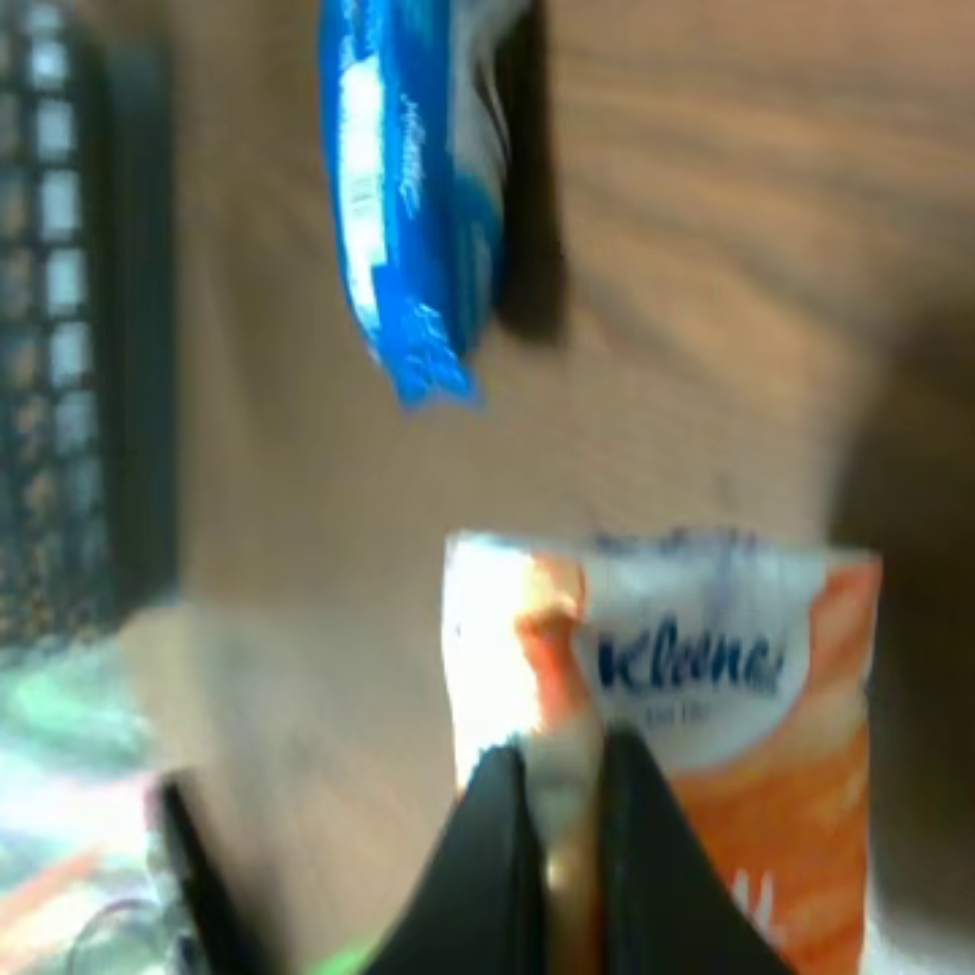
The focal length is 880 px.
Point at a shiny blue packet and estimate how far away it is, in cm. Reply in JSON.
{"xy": [418, 139], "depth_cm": 16.6}
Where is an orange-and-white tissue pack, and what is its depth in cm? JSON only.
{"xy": [689, 635], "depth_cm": 9.6}
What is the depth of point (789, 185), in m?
0.129
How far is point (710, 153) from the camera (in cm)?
14.1
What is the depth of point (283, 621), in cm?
36.7
